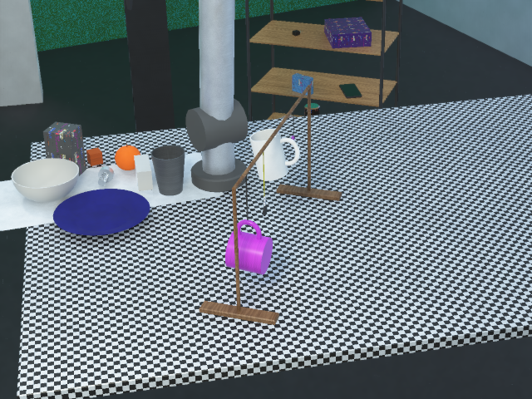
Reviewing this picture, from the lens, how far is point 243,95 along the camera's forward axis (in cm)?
514.4

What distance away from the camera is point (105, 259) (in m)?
2.115

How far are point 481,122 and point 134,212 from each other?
1.059 meters

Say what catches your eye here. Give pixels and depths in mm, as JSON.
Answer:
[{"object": "mug", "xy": [249, 249], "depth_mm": 1887}, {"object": "plate", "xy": [101, 212], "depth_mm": 2297}]

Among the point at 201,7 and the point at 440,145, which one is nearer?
the point at 201,7

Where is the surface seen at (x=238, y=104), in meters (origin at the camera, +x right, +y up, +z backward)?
(-0.069, 0.235, -2.355)

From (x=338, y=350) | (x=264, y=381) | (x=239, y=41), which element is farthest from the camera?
(x=239, y=41)

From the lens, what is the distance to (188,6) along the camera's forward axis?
20.082 feet

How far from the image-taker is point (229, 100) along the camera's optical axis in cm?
230.5

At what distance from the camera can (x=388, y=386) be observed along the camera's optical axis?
2995 millimetres

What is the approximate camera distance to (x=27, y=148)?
4.607 meters

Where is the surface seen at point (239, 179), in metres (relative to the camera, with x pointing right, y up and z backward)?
(-0.050, 0.037, -1.806)

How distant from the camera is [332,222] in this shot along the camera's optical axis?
2240mm

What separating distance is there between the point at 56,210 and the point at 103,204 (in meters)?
0.118

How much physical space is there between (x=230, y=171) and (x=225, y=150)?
6.4 cm

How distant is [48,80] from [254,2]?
1.597 meters

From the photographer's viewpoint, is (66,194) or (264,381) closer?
(66,194)

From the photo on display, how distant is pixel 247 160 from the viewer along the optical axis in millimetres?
2543
